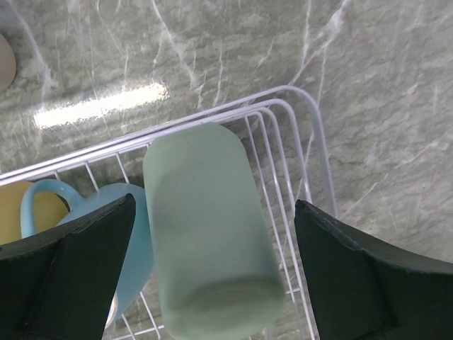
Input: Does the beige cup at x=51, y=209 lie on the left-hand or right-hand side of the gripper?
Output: left
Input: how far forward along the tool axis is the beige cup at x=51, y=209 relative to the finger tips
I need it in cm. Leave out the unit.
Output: 4.4
